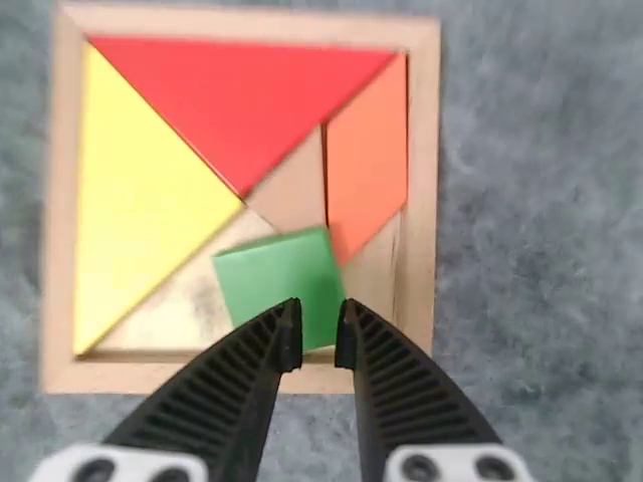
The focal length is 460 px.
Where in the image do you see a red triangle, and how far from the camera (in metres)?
(246, 95), 0.152 metres

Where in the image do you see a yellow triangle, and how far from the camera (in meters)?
(135, 197), 0.151 meters

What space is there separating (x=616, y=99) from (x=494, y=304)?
0.281 ft

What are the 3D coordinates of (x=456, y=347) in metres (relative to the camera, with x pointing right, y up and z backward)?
(0.049, -0.040, -0.162)

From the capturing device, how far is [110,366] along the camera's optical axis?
147mm

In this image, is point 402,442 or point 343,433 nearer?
point 402,442

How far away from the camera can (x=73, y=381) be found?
0.15 metres

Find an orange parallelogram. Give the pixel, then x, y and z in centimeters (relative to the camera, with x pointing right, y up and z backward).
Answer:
(367, 166), at (1.7, 2.4, -15.3)

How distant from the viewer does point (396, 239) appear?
6.13 inches

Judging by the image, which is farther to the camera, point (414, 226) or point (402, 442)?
point (414, 226)

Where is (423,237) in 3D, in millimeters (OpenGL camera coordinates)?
(36, -1, -155)

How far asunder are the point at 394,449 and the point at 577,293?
0.384ft

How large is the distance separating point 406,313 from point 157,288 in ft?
0.28

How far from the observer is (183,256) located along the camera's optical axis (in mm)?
150

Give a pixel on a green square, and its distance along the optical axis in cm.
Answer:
[277,282], 14.5 cm

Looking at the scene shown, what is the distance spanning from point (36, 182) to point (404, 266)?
5.12 inches

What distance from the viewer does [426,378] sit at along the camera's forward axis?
0.316 feet

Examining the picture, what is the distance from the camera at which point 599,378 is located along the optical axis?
163 mm

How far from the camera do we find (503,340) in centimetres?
16.2

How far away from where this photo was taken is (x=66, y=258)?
147 mm
